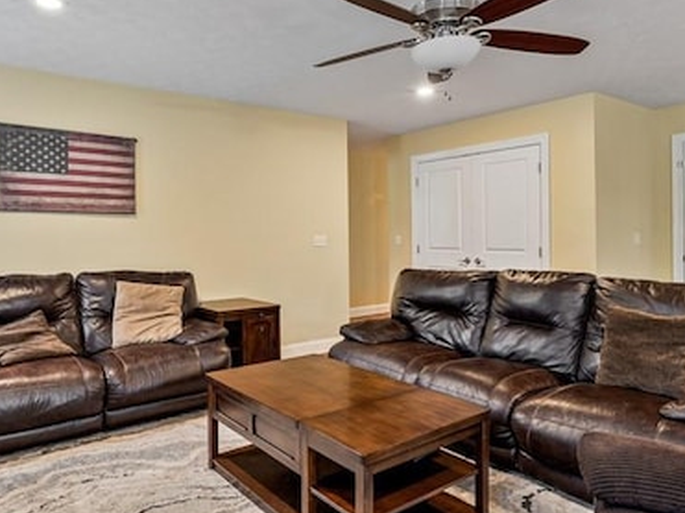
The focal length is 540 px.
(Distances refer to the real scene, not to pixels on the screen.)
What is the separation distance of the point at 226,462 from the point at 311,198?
126 inches

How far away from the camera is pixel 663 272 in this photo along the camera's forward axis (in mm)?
5690

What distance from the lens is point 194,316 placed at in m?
4.23

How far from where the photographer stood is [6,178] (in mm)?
3775

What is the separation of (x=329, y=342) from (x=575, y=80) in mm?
3348

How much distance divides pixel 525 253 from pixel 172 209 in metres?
3.39

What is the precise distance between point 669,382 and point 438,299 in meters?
1.49

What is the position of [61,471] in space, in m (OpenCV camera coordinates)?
(-1.43, 1.08, 2.79)

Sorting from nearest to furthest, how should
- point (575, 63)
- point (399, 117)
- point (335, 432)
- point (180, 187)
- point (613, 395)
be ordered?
point (335, 432) < point (613, 395) < point (575, 63) < point (180, 187) < point (399, 117)

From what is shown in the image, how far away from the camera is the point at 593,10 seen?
9.59 ft

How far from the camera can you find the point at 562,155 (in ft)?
16.6

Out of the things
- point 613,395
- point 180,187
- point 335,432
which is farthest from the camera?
point 180,187

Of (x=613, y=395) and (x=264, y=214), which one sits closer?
(x=613, y=395)

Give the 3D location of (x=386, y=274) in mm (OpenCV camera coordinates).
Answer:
(602, 222, 7672)

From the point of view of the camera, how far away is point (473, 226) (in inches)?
233

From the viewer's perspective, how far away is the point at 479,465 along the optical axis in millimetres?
2285

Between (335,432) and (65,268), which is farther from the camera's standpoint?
(65,268)

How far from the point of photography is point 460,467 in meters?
2.33

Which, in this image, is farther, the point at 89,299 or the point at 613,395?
the point at 89,299

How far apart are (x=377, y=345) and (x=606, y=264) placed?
2644mm

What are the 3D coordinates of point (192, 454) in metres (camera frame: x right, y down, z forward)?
(-0.82, 1.06, 3.00)

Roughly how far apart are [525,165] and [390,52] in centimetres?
234

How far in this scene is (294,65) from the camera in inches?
150
